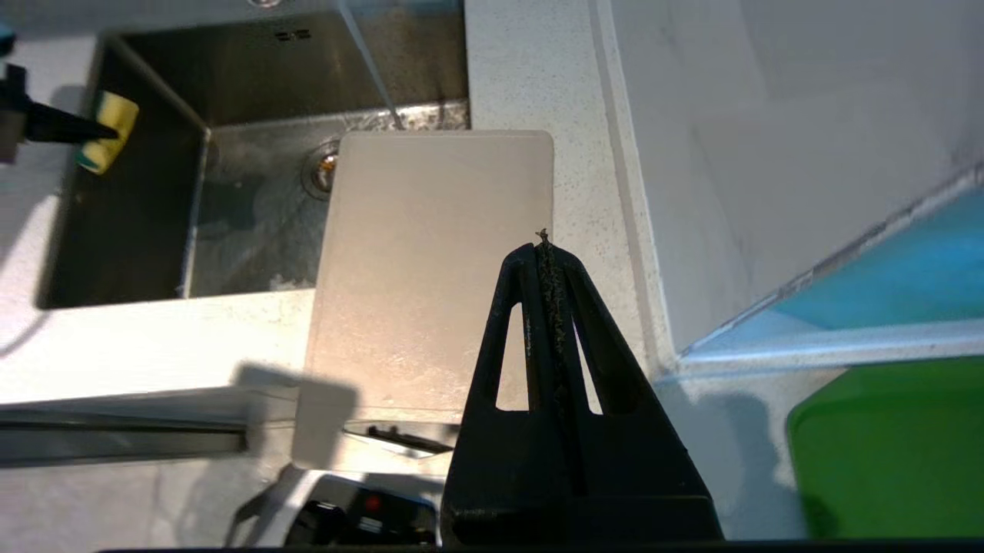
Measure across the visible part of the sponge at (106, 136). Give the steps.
Physical size ≈ 11.2 cm
Edges: (93, 172), (121, 97)
Apparent size = √((121 - 93)² + (172 - 97)²) = 80 px
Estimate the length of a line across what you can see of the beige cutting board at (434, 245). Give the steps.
Physical size ≈ 32.0 cm
Edges: (412, 409), (451, 131)
Apparent size = √((451 - 412)² + (409 - 131)²) = 281 px
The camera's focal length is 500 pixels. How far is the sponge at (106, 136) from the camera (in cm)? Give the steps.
Distance = focal length · physical size / apparent size = 500 · 11.2 / 80 = 70.0 cm
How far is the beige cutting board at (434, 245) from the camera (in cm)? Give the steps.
Distance = focal length · physical size / apparent size = 500 · 32.0 / 281 = 56.9 cm
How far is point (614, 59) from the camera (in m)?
0.555
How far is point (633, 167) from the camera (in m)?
0.507
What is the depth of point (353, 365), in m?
0.516
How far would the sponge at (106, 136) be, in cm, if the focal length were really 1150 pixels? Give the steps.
Distance = focal length · physical size / apparent size = 1150 · 11.2 / 80 = 161.0 cm
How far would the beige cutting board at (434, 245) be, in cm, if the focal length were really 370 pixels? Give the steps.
Distance = focal length · physical size / apparent size = 370 · 32.0 / 281 = 42.1 cm
